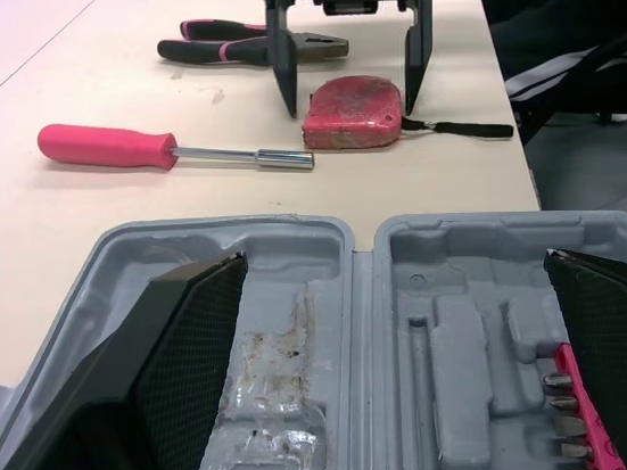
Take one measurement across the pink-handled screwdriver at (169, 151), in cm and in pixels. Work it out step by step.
Real span ≈ 17.3 cm
Opposite edges: (37, 141), (313, 162)
Apparent span = √((313 - 37)² + (162 - 141)²) = 277 px
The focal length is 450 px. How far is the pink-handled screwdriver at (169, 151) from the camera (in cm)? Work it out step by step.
Depth = focal length × real span / apparent span = 450 × 17.3 / 277 = 28.1 cm
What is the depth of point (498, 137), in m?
0.267
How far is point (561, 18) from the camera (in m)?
0.791
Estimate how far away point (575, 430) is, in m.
0.145
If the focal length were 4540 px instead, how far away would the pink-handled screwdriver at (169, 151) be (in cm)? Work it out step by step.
Depth = focal length × real span / apparent span = 4540 × 17.3 / 277 = 283.5 cm
